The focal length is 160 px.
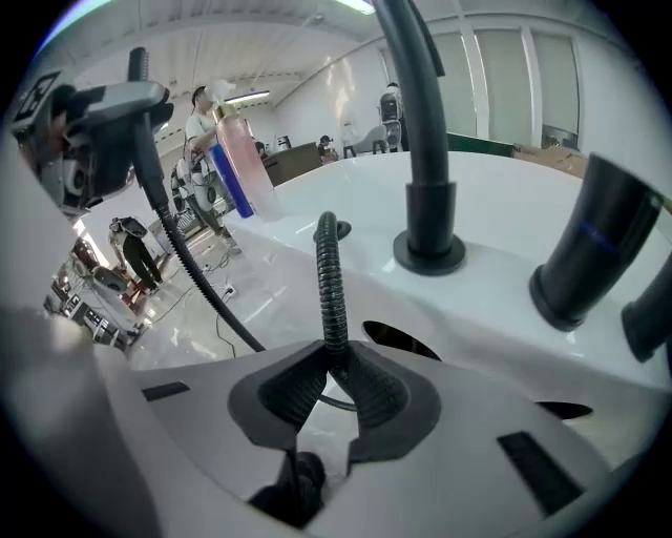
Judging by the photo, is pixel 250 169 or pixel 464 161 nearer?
pixel 250 169

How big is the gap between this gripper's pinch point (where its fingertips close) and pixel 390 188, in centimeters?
79.5

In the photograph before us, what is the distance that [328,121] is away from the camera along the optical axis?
3255 mm

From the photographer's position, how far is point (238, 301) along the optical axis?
1078mm

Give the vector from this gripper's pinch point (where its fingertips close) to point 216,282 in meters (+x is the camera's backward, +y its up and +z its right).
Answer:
(-1.255, -0.110, -1.162)

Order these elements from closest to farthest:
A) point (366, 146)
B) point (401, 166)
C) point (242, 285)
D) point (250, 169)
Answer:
1. point (250, 169)
2. point (401, 166)
3. point (242, 285)
4. point (366, 146)

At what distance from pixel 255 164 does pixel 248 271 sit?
1313 millimetres

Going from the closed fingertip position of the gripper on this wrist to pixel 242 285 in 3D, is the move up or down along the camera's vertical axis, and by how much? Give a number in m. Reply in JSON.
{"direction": "down", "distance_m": 0.111}

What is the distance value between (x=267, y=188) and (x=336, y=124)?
4.474 metres

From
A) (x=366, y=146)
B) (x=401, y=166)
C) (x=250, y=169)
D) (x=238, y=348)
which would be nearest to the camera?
(x=250, y=169)

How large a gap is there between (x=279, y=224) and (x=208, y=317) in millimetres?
1276

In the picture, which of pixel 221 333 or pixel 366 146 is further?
pixel 366 146

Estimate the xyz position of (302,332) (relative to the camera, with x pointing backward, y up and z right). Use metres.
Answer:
(-0.775, -0.344, -0.167)

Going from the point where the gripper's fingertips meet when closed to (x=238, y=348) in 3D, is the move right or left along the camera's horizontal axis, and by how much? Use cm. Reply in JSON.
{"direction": "left", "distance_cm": 55.3}

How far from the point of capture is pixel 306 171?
138.3 centimetres

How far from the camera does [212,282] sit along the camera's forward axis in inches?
54.63

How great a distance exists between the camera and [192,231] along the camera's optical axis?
3.972 m

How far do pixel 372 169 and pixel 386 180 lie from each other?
0.351ft

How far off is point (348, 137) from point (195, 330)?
4409mm

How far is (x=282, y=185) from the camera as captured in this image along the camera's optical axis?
26.44 inches

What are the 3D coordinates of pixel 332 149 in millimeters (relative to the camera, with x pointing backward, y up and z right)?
(-3814, 3170, -87)

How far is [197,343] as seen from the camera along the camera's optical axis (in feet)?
2.846

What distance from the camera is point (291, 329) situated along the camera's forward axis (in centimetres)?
80.5

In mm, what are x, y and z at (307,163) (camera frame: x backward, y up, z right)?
(-1361, 975, -271)

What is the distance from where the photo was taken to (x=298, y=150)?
126.0cm

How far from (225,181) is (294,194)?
41.3 cm
